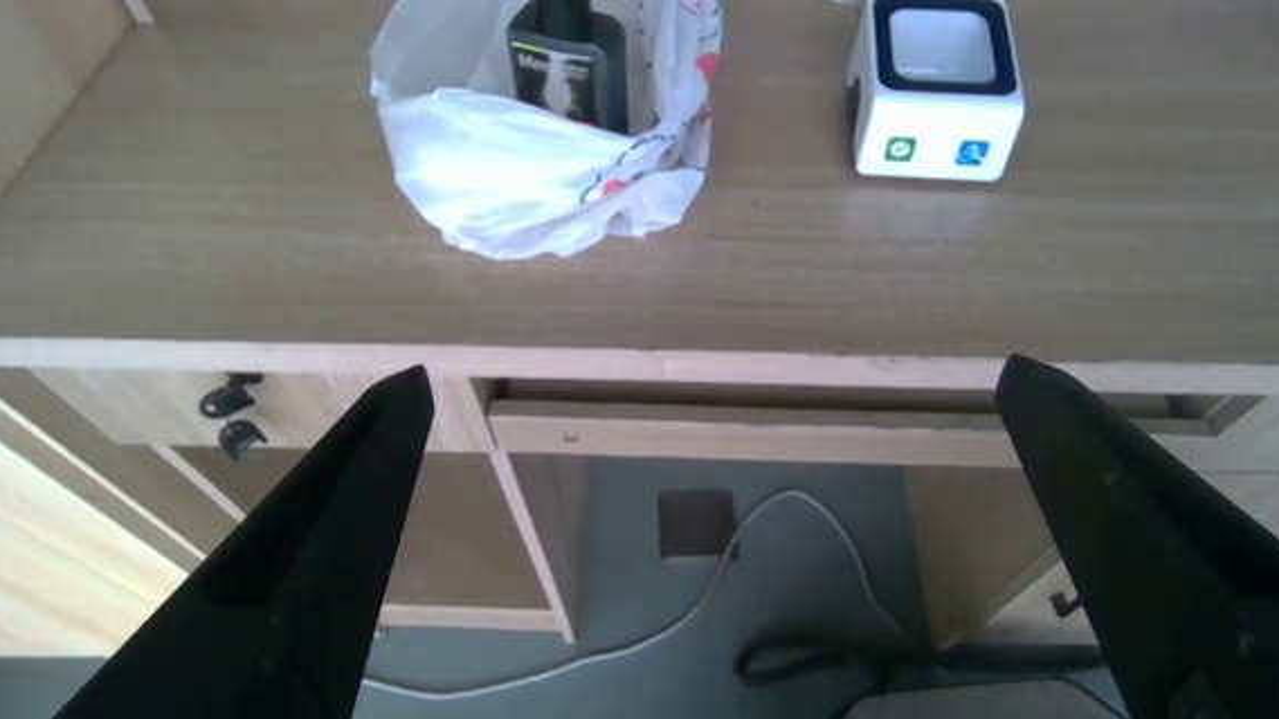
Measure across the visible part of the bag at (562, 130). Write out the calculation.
Actual size: about 19.5 cm
Edges: (385, 130), (711, 130)
Size in pixels = 711 - 385 = 326 px
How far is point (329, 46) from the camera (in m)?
0.577
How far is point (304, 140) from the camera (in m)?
0.511
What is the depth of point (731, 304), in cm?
42.8
